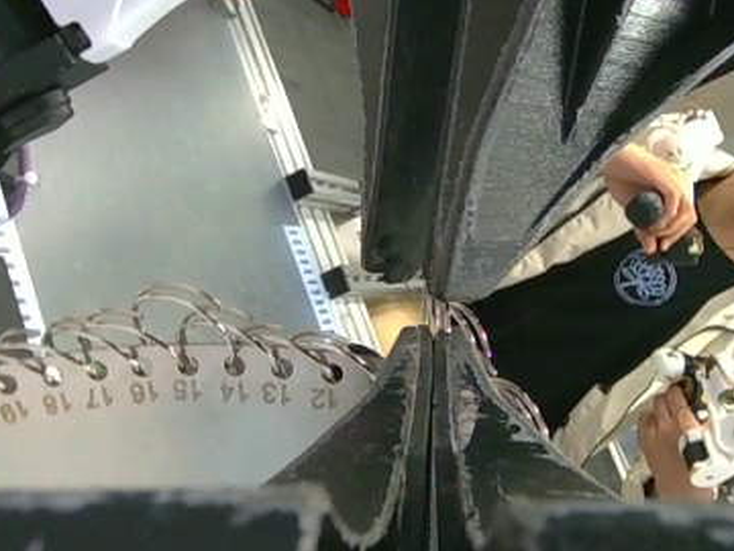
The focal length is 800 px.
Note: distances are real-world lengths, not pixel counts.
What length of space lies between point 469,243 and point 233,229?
60.4 centimetres

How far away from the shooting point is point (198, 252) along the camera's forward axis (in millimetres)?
661

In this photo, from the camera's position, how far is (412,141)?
14.6 centimetres

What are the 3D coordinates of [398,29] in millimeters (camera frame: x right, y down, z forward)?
(6, -45, 142)

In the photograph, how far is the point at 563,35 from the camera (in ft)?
0.408

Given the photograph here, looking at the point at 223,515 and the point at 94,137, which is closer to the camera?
the point at 223,515

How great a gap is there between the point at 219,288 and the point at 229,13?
0.384 metres

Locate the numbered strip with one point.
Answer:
[88, 413]

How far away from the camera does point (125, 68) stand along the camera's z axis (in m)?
0.676

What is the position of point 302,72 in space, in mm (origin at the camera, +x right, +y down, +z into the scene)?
(-222, -709, 2773)

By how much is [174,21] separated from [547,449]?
2.529 ft

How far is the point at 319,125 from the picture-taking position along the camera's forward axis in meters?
2.693

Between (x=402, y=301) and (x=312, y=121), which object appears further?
(x=312, y=121)

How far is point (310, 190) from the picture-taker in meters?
0.838

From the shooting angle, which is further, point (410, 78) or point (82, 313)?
point (82, 313)

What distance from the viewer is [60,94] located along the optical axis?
0.382 meters

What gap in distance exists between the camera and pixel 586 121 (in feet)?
0.444

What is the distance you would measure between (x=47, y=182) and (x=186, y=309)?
0.138 m
